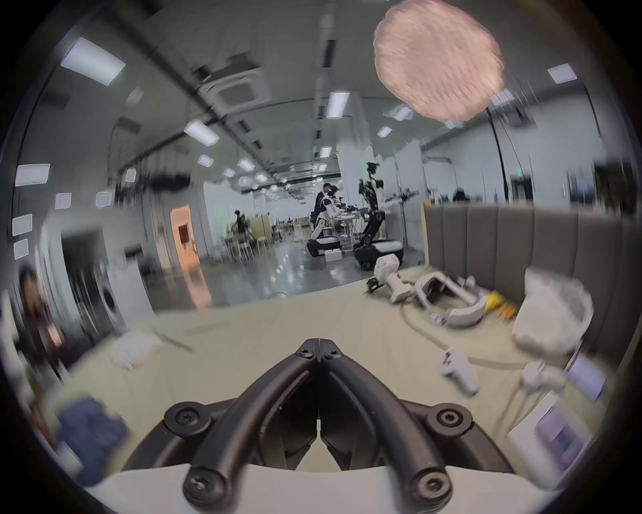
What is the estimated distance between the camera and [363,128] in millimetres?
5158

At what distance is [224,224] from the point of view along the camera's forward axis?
6.347m

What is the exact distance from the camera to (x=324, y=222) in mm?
4042

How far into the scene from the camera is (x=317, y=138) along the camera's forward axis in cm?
614.2

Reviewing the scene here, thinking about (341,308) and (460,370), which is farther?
(341,308)

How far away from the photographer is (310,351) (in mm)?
91

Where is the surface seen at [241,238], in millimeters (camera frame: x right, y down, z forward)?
(-2674, -640, 5976)

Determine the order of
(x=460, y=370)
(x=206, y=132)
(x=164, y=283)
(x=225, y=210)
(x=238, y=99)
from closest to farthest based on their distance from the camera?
1. (x=460, y=370)
2. (x=238, y=99)
3. (x=206, y=132)
4. (x=164, y=283)
5. (x=225, y=210)

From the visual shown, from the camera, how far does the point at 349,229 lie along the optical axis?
13.828 feet

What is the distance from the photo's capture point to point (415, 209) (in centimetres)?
274.5

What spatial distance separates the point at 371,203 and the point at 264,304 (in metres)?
2.184

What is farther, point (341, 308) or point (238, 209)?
point (238, 209)

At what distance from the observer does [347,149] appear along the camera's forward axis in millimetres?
5433

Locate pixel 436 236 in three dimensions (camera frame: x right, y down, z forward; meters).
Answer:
(0.596, -0.106, 0.862)

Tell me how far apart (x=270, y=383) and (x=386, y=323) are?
1.940 ft

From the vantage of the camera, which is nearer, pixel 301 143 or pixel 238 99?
pixel 238 99

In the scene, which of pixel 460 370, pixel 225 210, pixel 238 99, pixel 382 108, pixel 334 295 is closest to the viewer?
pixel 460 370

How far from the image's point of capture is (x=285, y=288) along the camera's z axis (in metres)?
2.546

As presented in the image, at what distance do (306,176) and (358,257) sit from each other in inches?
216.82

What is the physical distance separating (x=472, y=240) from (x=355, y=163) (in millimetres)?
5752

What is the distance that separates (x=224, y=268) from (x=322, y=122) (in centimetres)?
545.8

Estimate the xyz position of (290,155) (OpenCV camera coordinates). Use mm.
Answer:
(-1251, -4068, 6872)

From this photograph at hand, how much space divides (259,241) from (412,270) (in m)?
5.994
